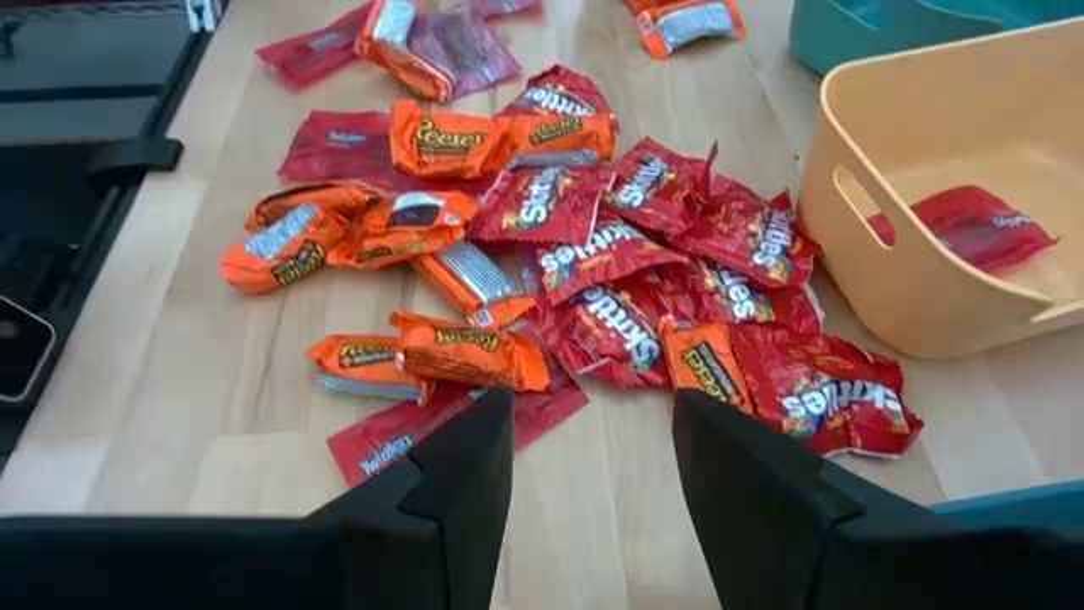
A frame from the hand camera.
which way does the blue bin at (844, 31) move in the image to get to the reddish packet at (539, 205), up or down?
Down.

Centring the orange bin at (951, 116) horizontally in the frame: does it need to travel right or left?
Left.

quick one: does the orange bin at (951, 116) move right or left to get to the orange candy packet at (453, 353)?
Left.

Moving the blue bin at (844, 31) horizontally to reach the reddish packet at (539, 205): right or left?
Left.

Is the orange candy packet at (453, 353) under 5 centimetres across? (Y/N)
Y.

